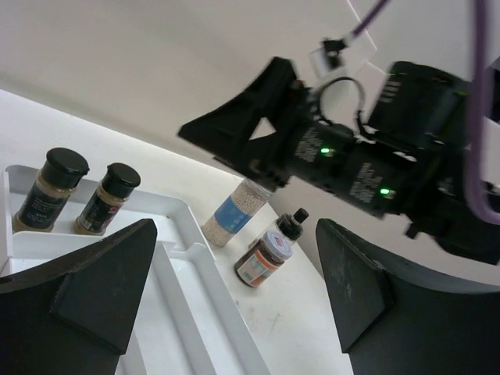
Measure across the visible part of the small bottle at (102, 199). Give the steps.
True span: about 3.3 cm
Edge pixels: (94, 194), (118, 209)
Apparent span = sqrt((118 - 94)^2 + (209 - 194)^2) = 28 px
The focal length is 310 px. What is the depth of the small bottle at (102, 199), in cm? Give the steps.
Depth = focal length * true span / apparent span = 310 * 3.3 / 28 = 36.5 cm
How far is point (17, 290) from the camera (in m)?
0.065
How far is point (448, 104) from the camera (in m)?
0.209
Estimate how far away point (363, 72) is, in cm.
89.1
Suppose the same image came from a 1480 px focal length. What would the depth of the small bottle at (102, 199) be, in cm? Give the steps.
Depth = focal length * true span / apparent span = 1480 * 3.3 / 28 = 174.4 cm
